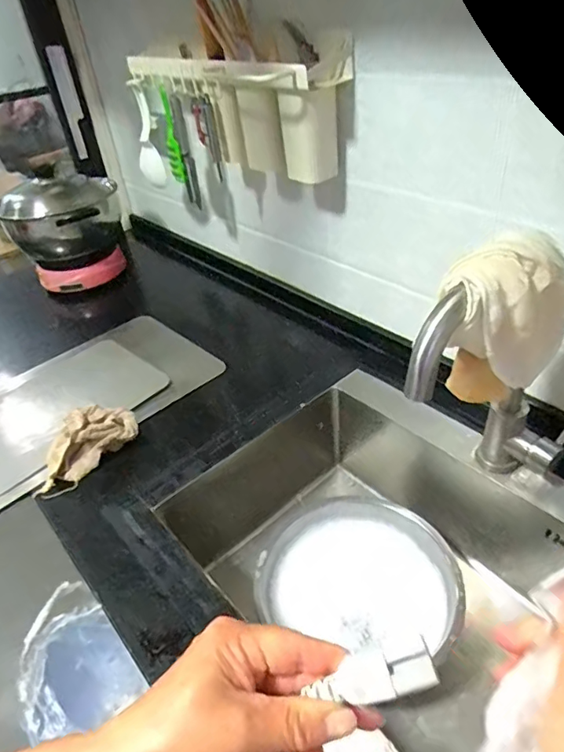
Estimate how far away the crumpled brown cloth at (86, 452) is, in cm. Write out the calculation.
Edge pixels: (34, 495), (133, 413)
Physical size ≈ 18.7 cm
Size in the image = sqrt((133 - 34)^2 + (495 - 413)^2) = 129 px
Focal length ≈ 510 px
Distance = focal length * physical size / size in the image = 510 * 18.7 / 129 = 73.9 cm
